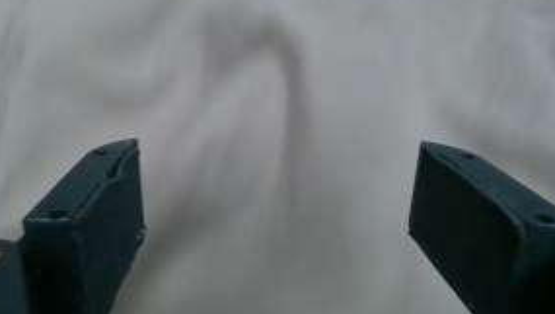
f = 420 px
Relative to the camera, pixel (176, 114) sits at a depth of 17.0cm.
Going straight from pixel (47, 309) to pixel (308, 252) covers 9.4cm.
As for pixel (495, 213) and pixel (308, 252), the farther away is pixel (308, 252).
The depth gap between pixel (47, 309) and the farther pixel (310, 254) is 8.1cm.
